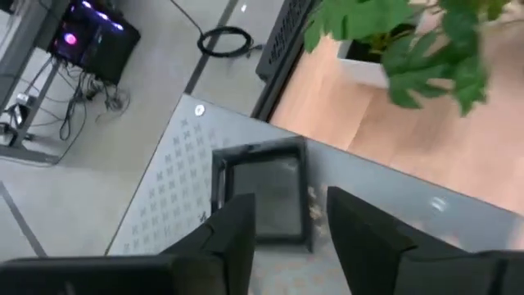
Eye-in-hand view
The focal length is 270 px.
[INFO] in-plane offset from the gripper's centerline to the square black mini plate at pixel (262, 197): left by 1cm, down by 3cm
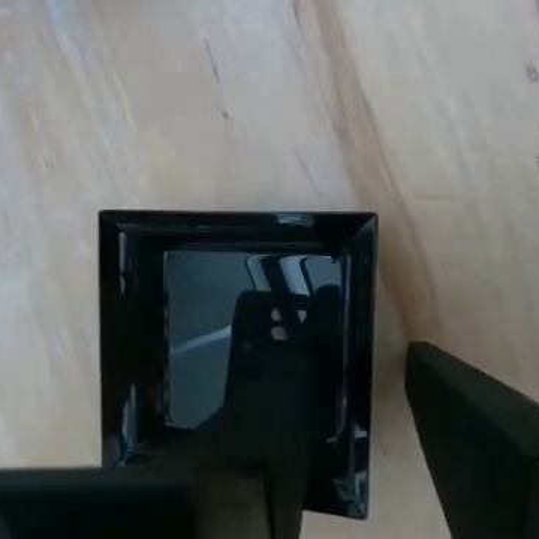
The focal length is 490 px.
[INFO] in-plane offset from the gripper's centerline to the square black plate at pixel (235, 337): left by 3cm, up by 1cm
